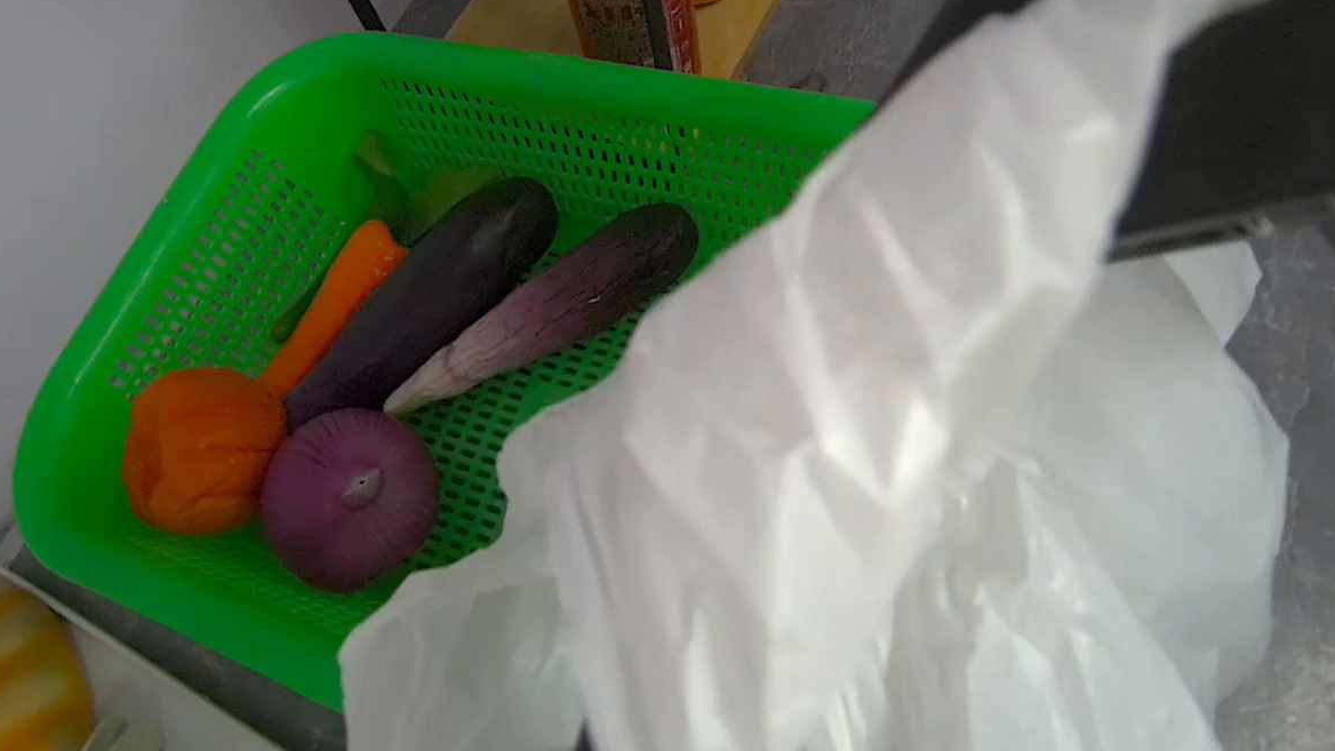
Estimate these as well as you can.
What's the grasp width for the orange round vegetable at [208, 420]?
=> About 0.061 meters
The orange round vegetable at [208, 420] or the carrot, farther from camera?
=> The carrot
Calculate the distance from the carrot at [368, 257] to the orange round vegetable at [208, 420].
=> About 0.111 meters
Estimate the distance from the camera to the green basket.
=> About 0.366 meters
The purple onion is how far from the camera?
=> About 0.325 meters
